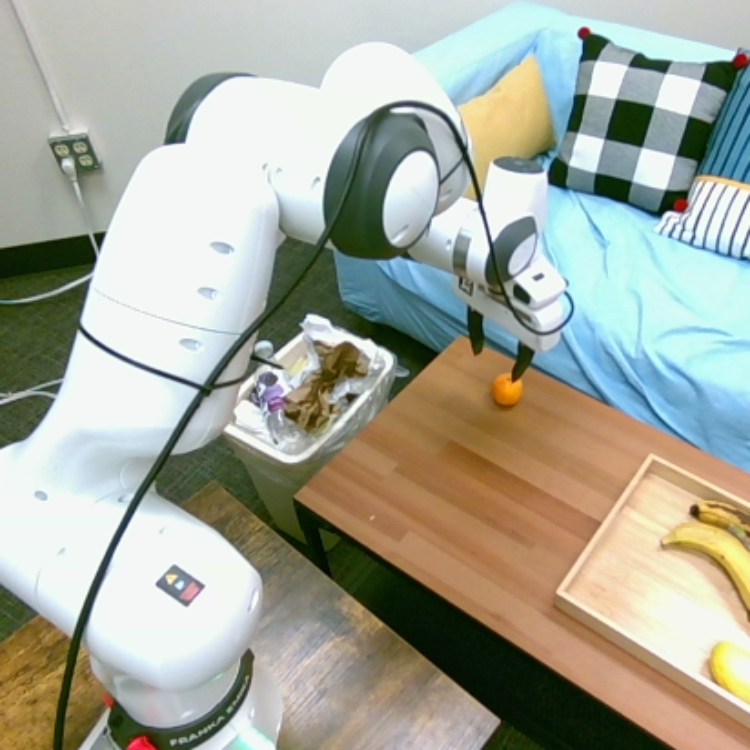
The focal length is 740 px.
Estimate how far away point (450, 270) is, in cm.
93.5
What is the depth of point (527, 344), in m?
1.09
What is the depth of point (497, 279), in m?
0.91
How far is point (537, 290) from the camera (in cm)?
100.4
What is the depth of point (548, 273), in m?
1.03
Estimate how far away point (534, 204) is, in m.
0.94
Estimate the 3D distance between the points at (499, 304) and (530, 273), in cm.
8.5
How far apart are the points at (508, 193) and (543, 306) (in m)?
0.18
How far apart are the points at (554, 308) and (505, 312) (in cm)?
8.4
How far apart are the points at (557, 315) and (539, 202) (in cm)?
16.6
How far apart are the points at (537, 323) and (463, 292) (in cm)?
16.2
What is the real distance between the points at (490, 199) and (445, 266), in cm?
10.1
